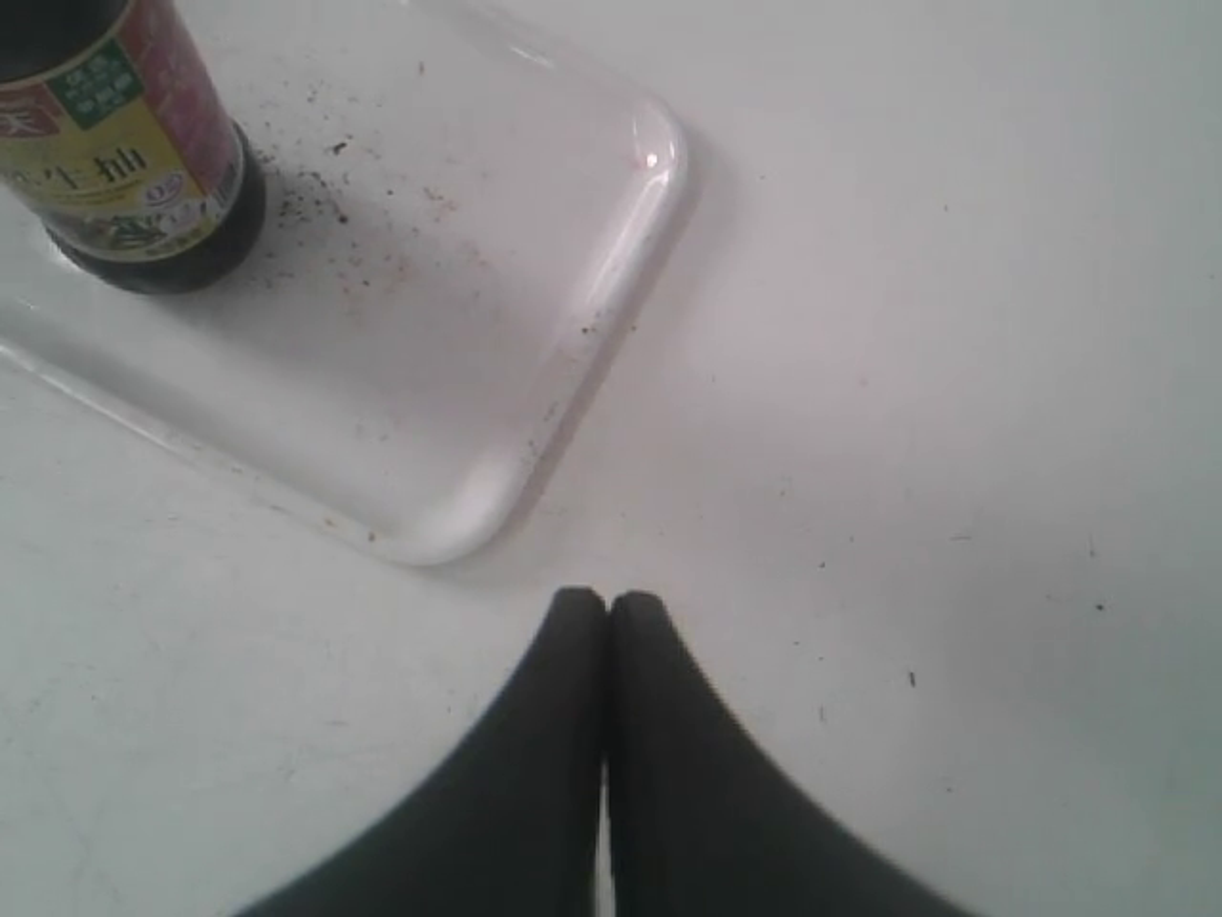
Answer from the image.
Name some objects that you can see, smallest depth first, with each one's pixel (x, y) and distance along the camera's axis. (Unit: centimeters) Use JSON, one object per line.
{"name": "dark sauce bottle", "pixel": [115, 130], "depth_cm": 22.3}
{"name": "white plastic tray", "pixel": [466, 207], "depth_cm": 34.2}

